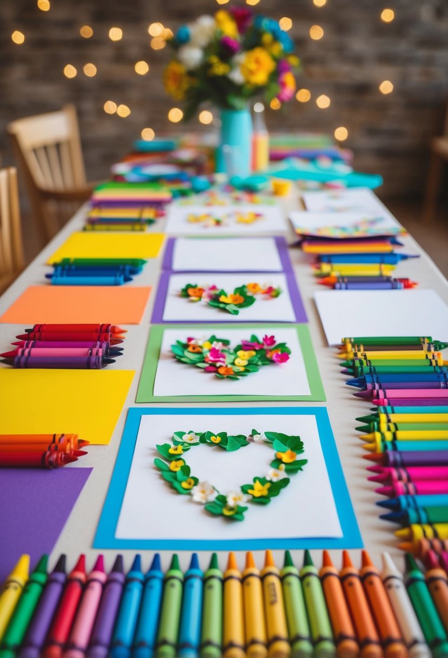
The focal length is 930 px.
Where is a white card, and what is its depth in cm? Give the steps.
Location: (227, 475)
Edge pixels: (127, 485), (329, 483)
Size in the image = √((329 − 127)² + (485 − 483)²) = 202 px
Real size ≈ 21.8 cm
Distance = focal length × real size ÷ size in the image = 930 × 21.8 ÷ 202 = 100.4 cm
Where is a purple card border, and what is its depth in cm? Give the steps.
Location: (164, 291)
Edge pixels: (155, 302), (302, 302)
Size in the image = 302 − 155 = 147 px
Real size ≈ 22.4 cm
Distance = focal length × real size ÷ size in the image = 930 × 22.4 ÷ 147 = 141.7 cm
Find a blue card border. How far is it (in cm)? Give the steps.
Location: (227, 545)
Edge pixels: (109, 489), (345, 486)
Size in the image = √((345 − 109)² + (489 − 486)²) = 236 px
Real size ≈ 25.0 cm
Distance = focal length × real size ÷ size in the image = 930 × 25.0 ÷ 236 = 98.5 cm
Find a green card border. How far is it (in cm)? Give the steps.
Location: (230, 398)
Edge pixels: (143, 365), (318, 366)
Size in the image = √((318 − 143)² + (366 − 365)²) = 175 px
Real size ≈ 22.9 cm
Distance = focal length × real size ÷ size in the image = 930 × 22.9 ÷ 175 = 121.7 cm
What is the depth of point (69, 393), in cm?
116.8
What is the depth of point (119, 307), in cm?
138.5
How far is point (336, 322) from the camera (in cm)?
133.4
